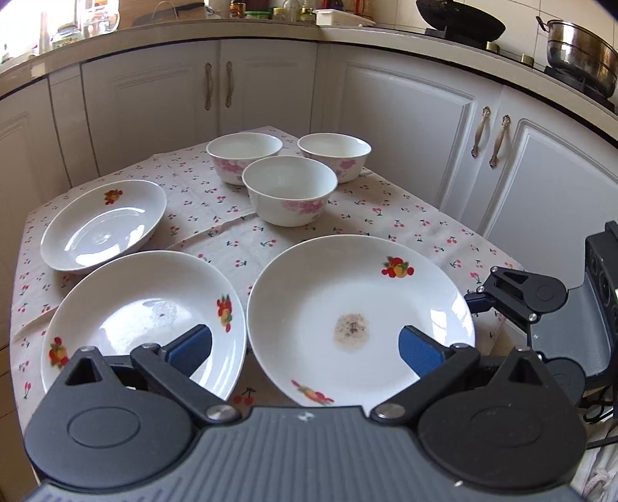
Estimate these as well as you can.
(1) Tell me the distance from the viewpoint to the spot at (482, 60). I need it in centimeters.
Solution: The camera is 43.4 centimeters from the spot at (482, 60).
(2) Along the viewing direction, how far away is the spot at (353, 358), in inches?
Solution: 8.2 inches.
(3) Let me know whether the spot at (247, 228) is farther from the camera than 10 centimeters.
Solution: Yes.
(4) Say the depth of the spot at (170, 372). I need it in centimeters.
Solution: Depth: 7.7 centimeters.
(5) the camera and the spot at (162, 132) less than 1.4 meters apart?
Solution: Yes.
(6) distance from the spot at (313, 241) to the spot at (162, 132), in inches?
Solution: Estimated: 25.5 inches.
